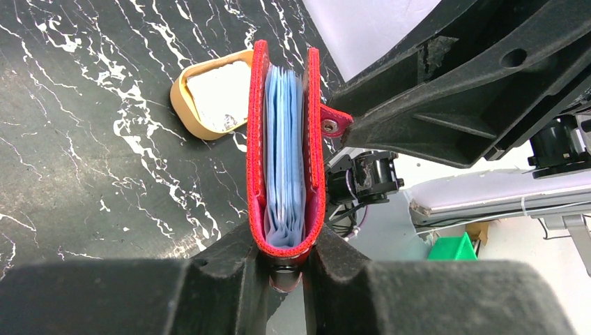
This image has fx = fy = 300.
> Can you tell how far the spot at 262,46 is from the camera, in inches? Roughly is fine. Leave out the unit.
4
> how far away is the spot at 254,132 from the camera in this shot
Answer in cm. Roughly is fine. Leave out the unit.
9
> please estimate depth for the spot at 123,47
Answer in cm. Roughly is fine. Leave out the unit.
39
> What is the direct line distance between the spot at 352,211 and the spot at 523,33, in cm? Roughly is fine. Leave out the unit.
46
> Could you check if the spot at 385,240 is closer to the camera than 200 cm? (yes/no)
yes
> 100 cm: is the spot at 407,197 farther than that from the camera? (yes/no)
no
